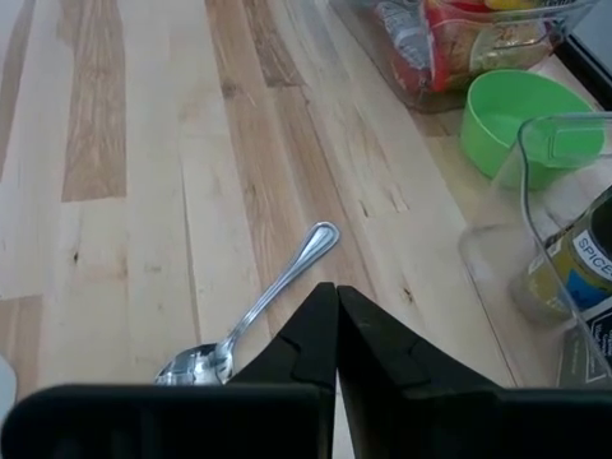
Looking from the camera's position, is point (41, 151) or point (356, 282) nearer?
point (356, 282)

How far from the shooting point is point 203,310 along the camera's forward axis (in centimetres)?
27.1

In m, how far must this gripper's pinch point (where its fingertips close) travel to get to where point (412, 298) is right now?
0.201

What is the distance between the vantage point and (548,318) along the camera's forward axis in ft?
0.924

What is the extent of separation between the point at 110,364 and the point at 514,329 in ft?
0.883

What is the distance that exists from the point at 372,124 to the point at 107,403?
0.387 metres

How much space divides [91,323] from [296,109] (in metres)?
0.254

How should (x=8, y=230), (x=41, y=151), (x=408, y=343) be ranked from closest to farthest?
(x=408, y=343) → (x=8, y=230) → (x=41, y=151)

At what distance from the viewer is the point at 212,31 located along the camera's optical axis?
0.448 m

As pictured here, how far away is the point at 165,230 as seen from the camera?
302mm

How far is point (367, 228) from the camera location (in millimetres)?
326

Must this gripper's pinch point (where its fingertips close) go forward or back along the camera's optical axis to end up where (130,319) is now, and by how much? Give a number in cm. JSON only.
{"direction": "forward", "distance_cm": 15.3}

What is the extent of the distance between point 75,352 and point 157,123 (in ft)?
0.670

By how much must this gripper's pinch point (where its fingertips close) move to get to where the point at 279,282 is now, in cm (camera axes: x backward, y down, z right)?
(-17.9, 1.7, -2.7)

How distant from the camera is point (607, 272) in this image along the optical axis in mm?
233

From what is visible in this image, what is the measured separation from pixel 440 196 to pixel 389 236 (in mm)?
66

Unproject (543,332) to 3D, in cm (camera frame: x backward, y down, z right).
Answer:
(-29.1, 7.2, 16.7)

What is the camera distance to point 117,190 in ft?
1.038

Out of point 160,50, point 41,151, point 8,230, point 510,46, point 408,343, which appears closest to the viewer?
point 408,343

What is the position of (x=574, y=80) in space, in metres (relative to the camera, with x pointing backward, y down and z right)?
(-0.480, -0.172, 0.310)

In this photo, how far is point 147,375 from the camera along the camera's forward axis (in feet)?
0.803

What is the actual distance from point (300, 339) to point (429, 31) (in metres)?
0.383

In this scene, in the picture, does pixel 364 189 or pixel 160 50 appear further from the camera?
pixel 160 50

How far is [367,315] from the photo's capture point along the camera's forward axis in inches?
3.33

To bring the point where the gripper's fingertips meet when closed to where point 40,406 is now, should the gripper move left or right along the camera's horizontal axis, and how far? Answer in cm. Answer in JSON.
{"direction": "left", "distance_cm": 3.1}

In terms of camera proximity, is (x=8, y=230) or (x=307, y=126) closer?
(x=8, y=230)

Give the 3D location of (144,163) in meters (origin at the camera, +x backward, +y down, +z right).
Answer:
(-0.334, -0.053, -0.131)
